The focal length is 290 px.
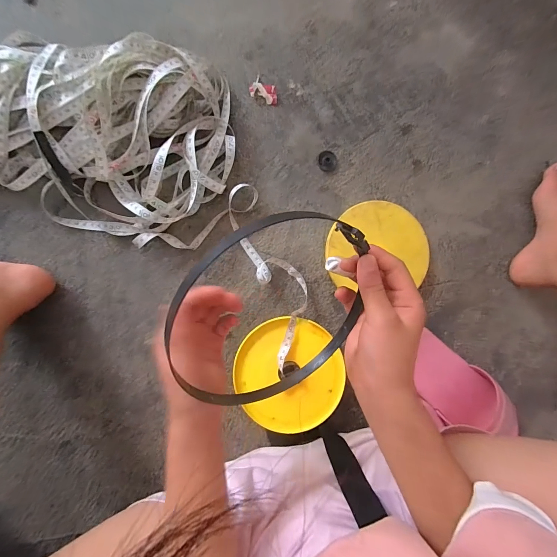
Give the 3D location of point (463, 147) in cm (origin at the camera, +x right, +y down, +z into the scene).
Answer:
(28.1, -19.9, 44.7)

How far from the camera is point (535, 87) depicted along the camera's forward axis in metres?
0.459

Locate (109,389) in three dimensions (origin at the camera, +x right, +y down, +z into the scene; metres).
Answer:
(-0.232, 0.153, 0.403)

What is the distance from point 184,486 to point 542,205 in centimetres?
56.4

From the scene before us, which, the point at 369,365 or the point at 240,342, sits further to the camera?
the point at 240,342

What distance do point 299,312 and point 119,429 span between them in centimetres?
28.9

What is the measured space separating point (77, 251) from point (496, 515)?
0.488 m

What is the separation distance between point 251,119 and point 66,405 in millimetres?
464

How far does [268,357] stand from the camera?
39.5 cm

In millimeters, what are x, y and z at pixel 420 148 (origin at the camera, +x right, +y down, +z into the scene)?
(212, -194, 440)

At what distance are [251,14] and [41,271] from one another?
452 millimetres

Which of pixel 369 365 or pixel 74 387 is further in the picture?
pixel 74 387

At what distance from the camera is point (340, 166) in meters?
0.431

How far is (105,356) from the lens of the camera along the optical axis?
1.326ft

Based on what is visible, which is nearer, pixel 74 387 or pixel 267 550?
pixel 267 550

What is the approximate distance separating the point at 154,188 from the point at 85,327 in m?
0.211

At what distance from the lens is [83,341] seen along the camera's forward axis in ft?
1.306

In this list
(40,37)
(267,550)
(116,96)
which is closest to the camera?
(267,550)

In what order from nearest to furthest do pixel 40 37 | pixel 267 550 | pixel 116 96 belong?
1. pixel 267 550
2. pixel 116 96
3. pixel 40 37

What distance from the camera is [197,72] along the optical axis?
1.165 feet

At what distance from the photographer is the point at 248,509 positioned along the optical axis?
11.75 inches

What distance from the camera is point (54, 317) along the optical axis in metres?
0.387

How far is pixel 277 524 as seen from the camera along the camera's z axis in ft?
0.927
